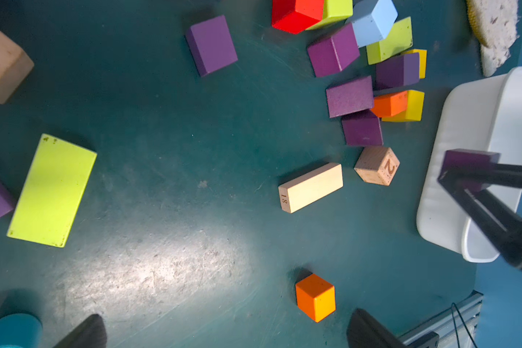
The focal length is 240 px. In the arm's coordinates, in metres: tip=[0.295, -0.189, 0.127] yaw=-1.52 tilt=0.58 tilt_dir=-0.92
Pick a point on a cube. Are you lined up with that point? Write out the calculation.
Cube: pixel (213, 44)
Where the gripper would land: (157, 227)
Offset right in the picture ~ 0.040 m
Offset up in the picture ~ 0.126 m
Picture right, in the arm's axes = (cos(yaw), sin(yaw)) = (cos(-1.52), sin(-1.52)) = (0.051, -0.999)
Picture up, in the arm's axes = (-sin(yaw), cos(yaw)) = (0.999, 0.051)
Move = offset right * picture right + offset up * picture up = 0.040 * (0.051, -0.999) + 0.126 * (0.999, 0.051) = (0.128, -0.034) m
Target = tip + move = (0.295, -0.189) + (0.128, -0.034) = (0.423, -0.223) m
Distance to move = sqrt(0.128**2 + (-0.034)**2) = 0.132 m
Lined up (within 0.02 m)? 0.132 >= 0.02, so no
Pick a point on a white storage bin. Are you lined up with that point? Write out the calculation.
White storage bin: pixel (493, 118)
Where the gripper would land: (157, 227)
Offset right in the picture ~ 0.390 m
Offset up in the picture ~ 0.085 m
Picture right, in the arm's axes = (cos(yaw), sin(yaw)) = (cos(-1.52), sin(-1.52)) = (0.051, -0.999)
Picture up, in the arm's axes = (-sin(yaw), cos(yaw)) = (0.999, 0.051)
Move = offset right * picture right + offset up * picture up = 0.390 * (0.051, -0.999) + 0.085 * (0.999, 0.051) = (0.105, -0.385) m
Target = tip + move = (0.295, -0.189) + (0.105, -0.385) = (0.400, -0.574) m
Distance to move = sqrt(0.105**2 + (-0.385)**2) = 0.399 m
Lined up (within 0.02 m)? 0.399 >= 0.02, so no
